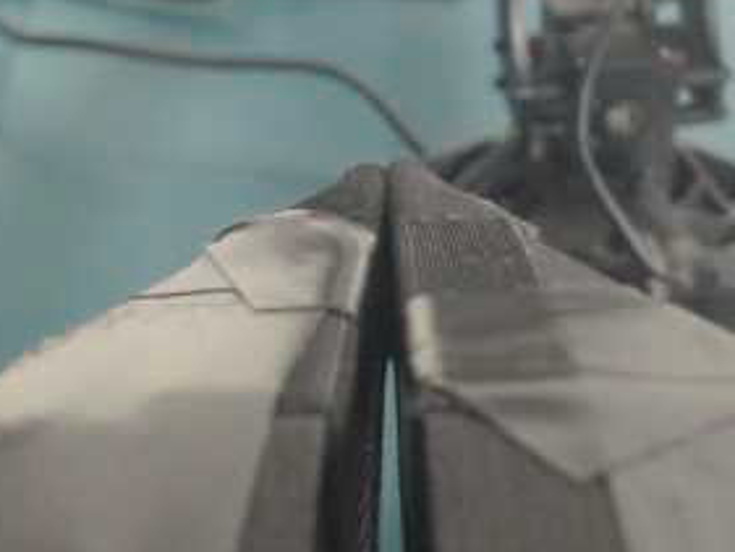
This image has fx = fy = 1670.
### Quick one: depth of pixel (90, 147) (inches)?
Approximately 26.3 in.

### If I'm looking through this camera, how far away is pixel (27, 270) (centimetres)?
Roughly 62.3 cm.

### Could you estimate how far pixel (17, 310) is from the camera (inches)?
Depth: 24.0 in.

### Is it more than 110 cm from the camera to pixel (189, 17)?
no

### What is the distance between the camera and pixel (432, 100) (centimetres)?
Somewhere near 69.0 cm.

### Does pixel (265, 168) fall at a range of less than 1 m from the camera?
yes

